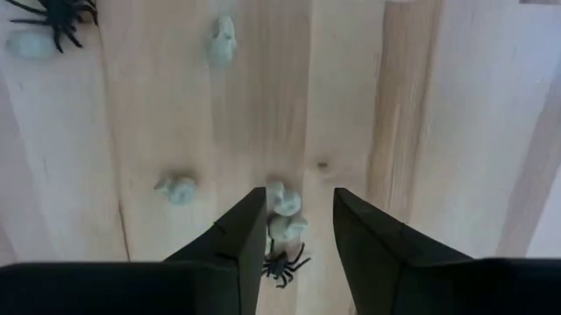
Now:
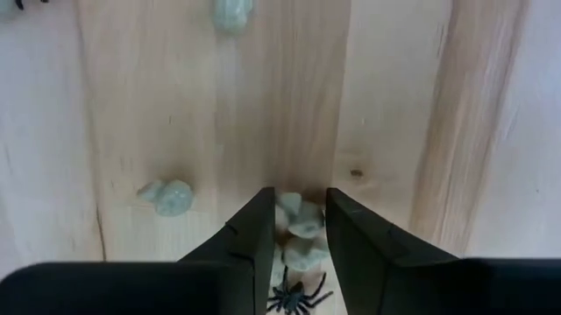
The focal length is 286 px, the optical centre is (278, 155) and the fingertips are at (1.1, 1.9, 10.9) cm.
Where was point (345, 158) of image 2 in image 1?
[313, 155]
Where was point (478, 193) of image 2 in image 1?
[414, 176]
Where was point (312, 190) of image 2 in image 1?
[290, 179]
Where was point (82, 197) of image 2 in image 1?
[106, 194]
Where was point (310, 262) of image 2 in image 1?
[291, 234]
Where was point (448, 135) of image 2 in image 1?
[388, 133]
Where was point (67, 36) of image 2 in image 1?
[94, 72]
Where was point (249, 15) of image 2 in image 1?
[235, 53]
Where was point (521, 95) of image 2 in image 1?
[437, 104]
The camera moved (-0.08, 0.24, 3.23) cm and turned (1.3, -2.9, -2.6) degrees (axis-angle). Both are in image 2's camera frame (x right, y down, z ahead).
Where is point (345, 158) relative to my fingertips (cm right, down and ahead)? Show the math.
Match in image 1: (313, 155)
Lens distortion: small
Without the rotation = (313, 155) rotated by (-1.3, 2.9, 2.6) degrees = (328, 163)
Shift in x = 328 - 345 = -17 px
Pixels from centre = 328 - 278 = 50 px
Depth = (focal length * move right - pixels from centre * move ahead) / shift = (286 * (-0.08) - 50 * 3.23) / (-17) = (-22.88 - 161.5) / (-17) = -184.38 / (-17) = 10.8 cm
Right of the camera = (x - centre x) * depth / focal length = (345 - 278) * 10.8 / 286 = 2.5 cm
Down from the camera = (y - centre y) * depth / focal length = (158 - 155) * 10.8 / 286 = 0.1 cm
Offset = (right, down, depth) - fingertips = (2.5, 0.1, 10.8) - (1.1, 1.9, 10.9) = (1.4, -1.8, -0.1) cm
Between the fingers? maybe
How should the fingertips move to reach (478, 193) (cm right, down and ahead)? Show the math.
Match in image 1: (414, 176)
Lens distortion: small
Without the rotation = (414, 176) rotated by (-1.3, 2.9, 2.6) degrees = (431, 190)
Shift in x = 431 - 478 = -47 px
Pixels from centre = 431 - 278 = 153 px
Depth = (focal length * move right - pixels from centre * move ahead) / shift = (286 * (-0.08) - 153 * 3.23) / (-47) = (-22.88 - 494.19) / (-47) = -517.07 / (-47) = 11.0 cm
Right of the camera = (x - centre x) * depth / focal length = (478 - 278) * 11.0 / 286 = 7.7 cm
Down from the camera = (y - centre y) * depth / focal length = (193 - 155) * 11.0 / 286 = 1.5 cm
Offset = (right, down, depth) - fingertips = (7.7, 1.5, 11.0) - (1.1, 1.9, 10.9) = (6.6, -0.4, 0.1) cm
Between the fingers? no
